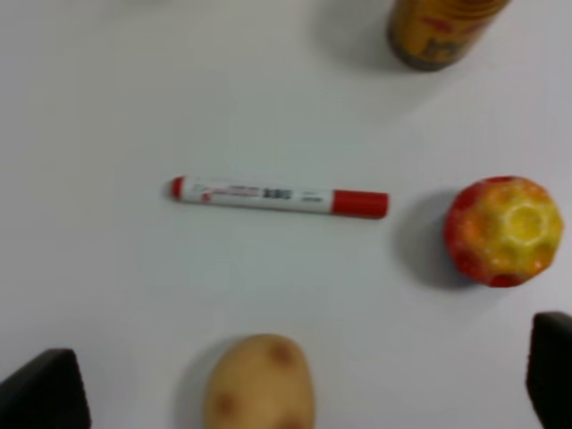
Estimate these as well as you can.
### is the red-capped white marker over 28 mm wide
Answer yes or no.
no

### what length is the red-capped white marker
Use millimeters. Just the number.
146

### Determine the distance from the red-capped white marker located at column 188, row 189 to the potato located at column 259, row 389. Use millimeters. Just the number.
138

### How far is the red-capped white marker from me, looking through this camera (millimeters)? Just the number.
364

